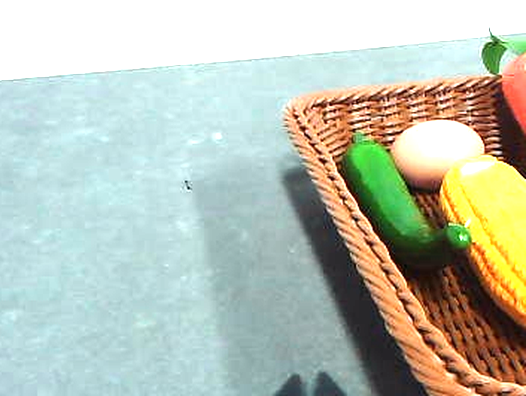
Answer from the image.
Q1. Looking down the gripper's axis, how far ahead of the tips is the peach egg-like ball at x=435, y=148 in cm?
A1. Approx. 29.9 cm.

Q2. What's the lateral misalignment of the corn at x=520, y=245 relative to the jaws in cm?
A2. 9.1 cm right, approximately.

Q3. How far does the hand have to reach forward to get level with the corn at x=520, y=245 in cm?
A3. Roughly 17.1 cm ahead of the tips.

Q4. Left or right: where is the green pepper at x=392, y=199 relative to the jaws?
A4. I'm going with right.

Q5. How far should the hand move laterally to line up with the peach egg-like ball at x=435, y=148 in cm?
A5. 7.5 cm right, more or less.

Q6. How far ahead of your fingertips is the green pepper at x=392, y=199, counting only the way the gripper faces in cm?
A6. That'd be 24.8 cm.

